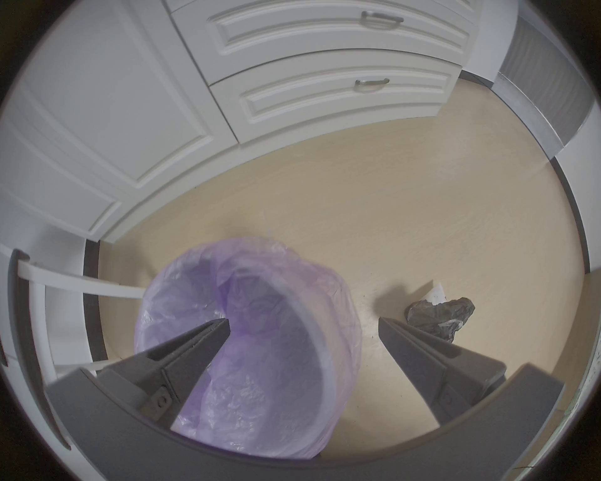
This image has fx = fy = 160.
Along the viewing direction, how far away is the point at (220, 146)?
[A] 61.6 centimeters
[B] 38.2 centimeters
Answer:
[B] 38.2 centimeters
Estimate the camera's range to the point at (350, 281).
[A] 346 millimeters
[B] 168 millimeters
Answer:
[A] 346 millimeters
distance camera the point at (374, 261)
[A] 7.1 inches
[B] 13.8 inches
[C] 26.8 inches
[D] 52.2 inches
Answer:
[B] 13.8 inches
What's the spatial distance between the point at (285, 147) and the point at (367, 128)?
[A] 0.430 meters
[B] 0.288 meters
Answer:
[B] 0.288 meters
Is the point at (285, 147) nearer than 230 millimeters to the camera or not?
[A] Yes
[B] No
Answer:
[B] No
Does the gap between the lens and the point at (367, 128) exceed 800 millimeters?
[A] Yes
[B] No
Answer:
[B] No
